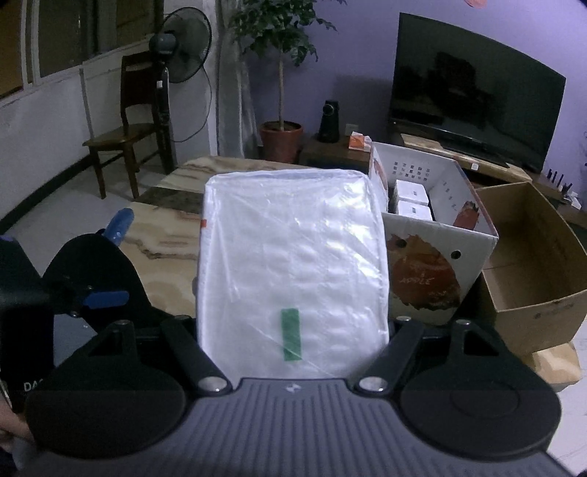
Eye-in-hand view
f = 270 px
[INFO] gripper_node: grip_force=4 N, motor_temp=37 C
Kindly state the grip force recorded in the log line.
The recorded grip force is 4 N.

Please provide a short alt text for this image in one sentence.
A gripper is positioned at a white plastic-wrapped item in a furnished room.

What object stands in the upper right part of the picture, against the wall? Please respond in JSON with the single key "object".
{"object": "television"}

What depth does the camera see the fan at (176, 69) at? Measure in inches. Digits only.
43.9

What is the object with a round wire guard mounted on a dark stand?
An electric fan

